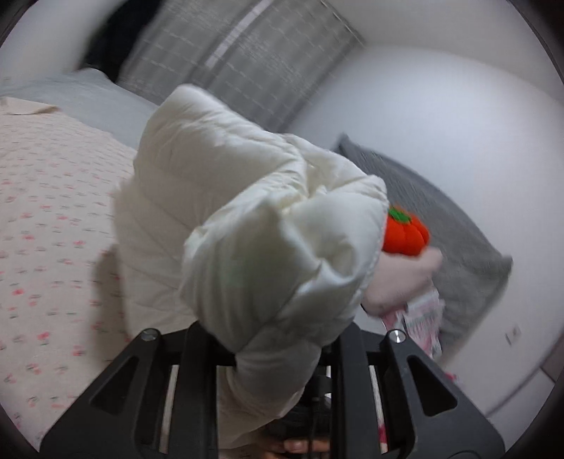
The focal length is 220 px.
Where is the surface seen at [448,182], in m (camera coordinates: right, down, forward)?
(1.111, -0.267, 1.020)

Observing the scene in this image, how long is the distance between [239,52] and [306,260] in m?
2.508

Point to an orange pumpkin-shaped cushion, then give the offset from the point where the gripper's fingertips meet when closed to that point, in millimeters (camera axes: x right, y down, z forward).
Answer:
(405, 232), offset (576, 1, 689)

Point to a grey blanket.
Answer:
[465, 240]

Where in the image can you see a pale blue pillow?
(88, 95)

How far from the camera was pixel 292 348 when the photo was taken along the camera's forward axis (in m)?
0.059

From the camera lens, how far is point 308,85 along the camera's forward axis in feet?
7.465

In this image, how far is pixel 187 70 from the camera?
5.478ft

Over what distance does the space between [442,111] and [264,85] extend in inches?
73.22

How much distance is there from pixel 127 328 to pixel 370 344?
219 millimetres

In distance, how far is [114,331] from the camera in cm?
15.2

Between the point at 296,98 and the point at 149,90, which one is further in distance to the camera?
the point at 296,98

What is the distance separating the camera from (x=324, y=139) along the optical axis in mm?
1870

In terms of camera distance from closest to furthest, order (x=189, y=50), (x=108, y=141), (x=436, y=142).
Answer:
(x=108, y=141) < (x=436, y=142) < (x=189, y=50)

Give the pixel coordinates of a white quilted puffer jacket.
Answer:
(225, 219)

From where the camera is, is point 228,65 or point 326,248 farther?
point 228,65

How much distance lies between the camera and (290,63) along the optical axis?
2.016 metres

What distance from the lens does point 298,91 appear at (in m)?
2.303

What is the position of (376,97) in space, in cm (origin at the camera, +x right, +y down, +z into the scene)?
(96.6, -118.9, 161.0)

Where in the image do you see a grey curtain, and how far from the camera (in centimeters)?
(239, 59), 179.7 centimeters

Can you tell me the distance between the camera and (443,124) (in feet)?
3.606

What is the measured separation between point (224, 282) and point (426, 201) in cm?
142.2
